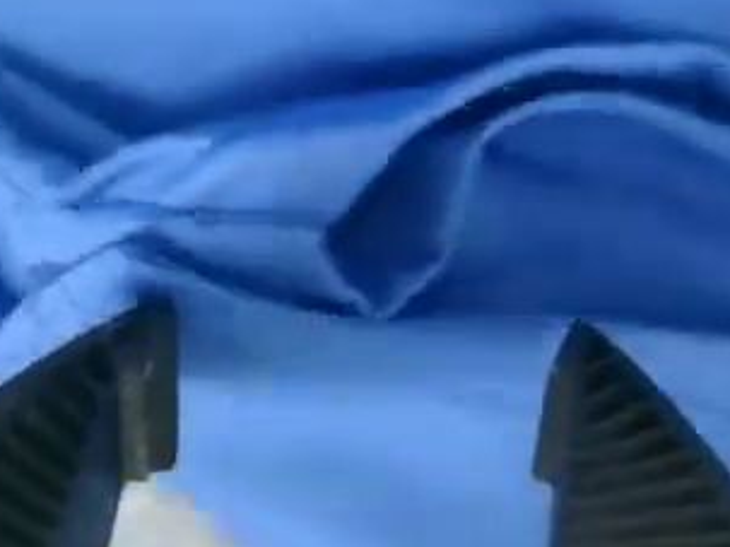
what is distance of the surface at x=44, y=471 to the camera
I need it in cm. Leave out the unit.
10.1

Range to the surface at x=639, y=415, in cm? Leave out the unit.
11.4

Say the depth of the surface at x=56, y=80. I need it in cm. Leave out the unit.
13.4

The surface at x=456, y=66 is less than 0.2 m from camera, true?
Yes

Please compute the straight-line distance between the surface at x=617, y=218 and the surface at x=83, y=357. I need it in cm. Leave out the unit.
7.1

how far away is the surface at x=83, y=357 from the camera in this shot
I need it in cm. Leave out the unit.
11.6

